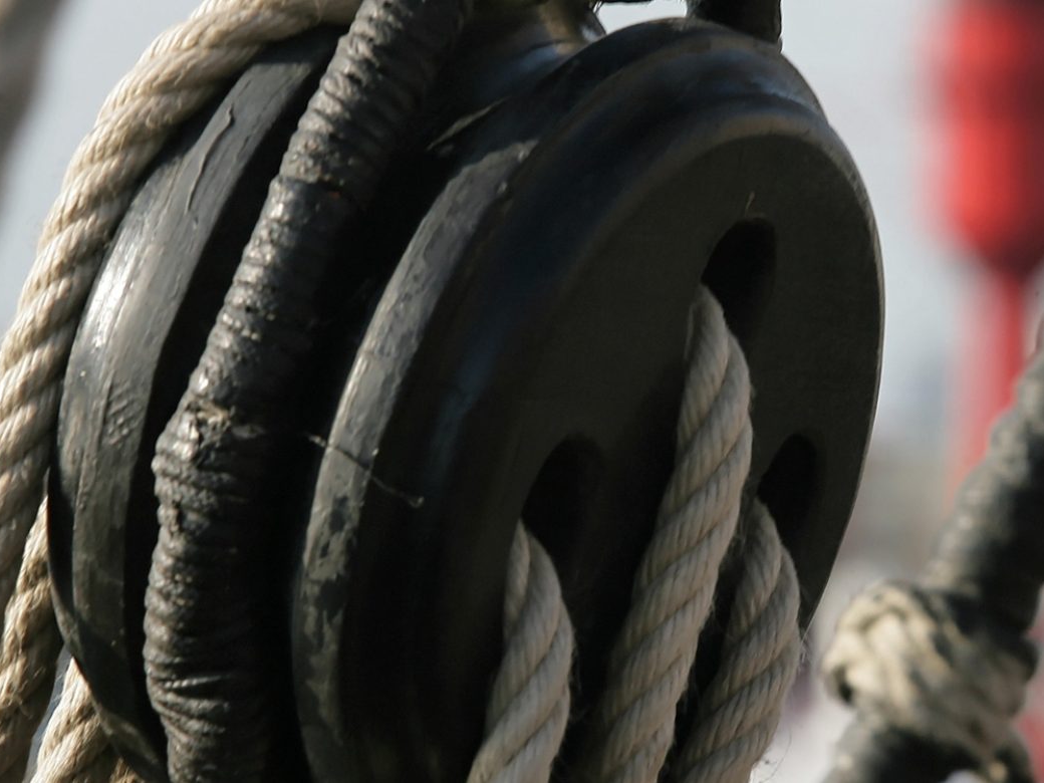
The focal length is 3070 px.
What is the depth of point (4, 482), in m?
0.664
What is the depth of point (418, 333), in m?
0.625
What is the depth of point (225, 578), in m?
0.630
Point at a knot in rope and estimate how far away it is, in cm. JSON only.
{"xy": [930, 669], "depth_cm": 83.8}
